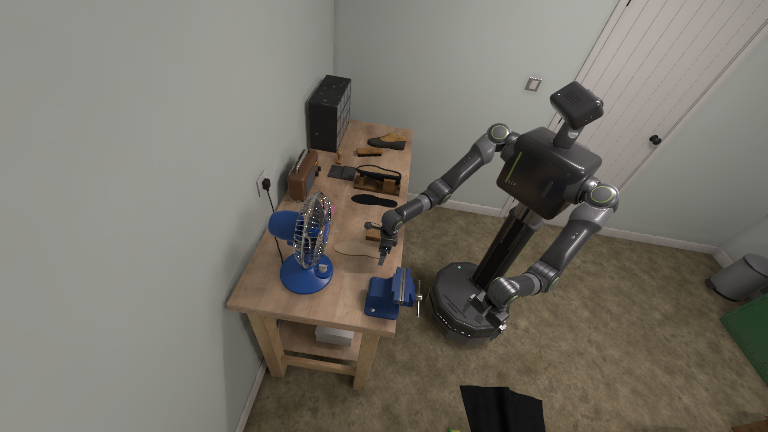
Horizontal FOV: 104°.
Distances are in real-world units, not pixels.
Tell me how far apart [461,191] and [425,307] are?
3.846 ft

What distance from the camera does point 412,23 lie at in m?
1.93

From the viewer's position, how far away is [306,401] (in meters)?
1.67

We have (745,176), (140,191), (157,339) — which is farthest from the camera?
(745,176)

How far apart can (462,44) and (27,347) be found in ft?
7.46

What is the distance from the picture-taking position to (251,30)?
3.240 ft

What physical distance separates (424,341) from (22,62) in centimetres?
203.6

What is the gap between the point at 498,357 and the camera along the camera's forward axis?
198.3 cm

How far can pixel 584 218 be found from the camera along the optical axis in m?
1.06

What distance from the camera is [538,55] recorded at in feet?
6.48

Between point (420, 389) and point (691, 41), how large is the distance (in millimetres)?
2650

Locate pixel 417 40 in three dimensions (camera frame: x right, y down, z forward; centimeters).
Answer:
(22.0, -115.4, 199.3)

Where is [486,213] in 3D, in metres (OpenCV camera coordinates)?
(0.997, -0.024, 2.949)

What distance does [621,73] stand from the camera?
1994mm

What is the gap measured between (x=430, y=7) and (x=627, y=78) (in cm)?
138.8

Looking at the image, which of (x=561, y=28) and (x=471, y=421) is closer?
(x=471, y=421)

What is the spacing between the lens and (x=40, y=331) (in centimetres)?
49.8

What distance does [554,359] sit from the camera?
6.634 ft

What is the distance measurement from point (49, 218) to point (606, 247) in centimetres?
355.5

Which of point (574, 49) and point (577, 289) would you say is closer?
point (574, 49)

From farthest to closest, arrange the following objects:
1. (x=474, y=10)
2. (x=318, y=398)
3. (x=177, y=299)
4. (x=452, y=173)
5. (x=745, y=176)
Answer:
(x=745, y=176) > (x=474, y=10) > (x=318, y=398) > (x=452, y=173) > (x=177, y=299)

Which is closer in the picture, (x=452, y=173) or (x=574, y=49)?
(x=452, y=173)

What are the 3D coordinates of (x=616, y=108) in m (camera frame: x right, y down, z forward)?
(1.649, -0.763, 2.150)
